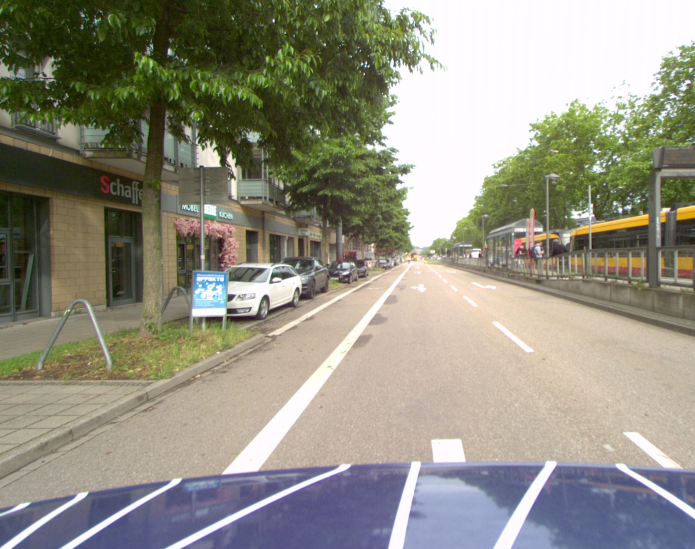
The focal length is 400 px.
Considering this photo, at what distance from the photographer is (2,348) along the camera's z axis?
8.48 m

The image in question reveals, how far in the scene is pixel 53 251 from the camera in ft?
37.0

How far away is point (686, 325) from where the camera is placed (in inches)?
267

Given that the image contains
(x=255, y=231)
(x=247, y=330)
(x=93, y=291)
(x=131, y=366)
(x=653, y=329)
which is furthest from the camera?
(x=255, y=231)

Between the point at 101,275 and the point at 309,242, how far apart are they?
838 inches

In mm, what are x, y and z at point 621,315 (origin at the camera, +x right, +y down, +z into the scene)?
(6583, 984, 8579)

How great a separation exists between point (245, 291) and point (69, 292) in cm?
445

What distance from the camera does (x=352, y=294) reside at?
1946 cm

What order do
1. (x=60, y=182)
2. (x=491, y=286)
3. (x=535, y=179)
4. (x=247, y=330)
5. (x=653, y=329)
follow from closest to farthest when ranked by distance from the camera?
(x=653, y=329) < (x=247, y=330) < (x=60, y=182) < (x=491, y=286) < (x=535, y=179)

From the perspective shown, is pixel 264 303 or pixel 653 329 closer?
pixel 653 329

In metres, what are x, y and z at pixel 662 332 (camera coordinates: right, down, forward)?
(6.11, 1.13, 6.81)

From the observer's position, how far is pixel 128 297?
15.6m

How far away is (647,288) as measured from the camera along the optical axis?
8213mm

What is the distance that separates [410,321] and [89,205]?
9.35 m

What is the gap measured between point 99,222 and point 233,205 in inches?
324

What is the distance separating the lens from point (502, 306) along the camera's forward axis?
12.1 meters

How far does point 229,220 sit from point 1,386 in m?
14.5

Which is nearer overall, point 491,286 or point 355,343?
point 355,343

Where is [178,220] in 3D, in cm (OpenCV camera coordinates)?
(-603, -202, 1615)

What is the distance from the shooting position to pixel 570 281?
509 inches

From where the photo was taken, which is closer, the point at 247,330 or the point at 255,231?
the point at 247,330

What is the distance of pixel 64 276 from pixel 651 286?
1438cm

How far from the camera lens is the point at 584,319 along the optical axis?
9.04m
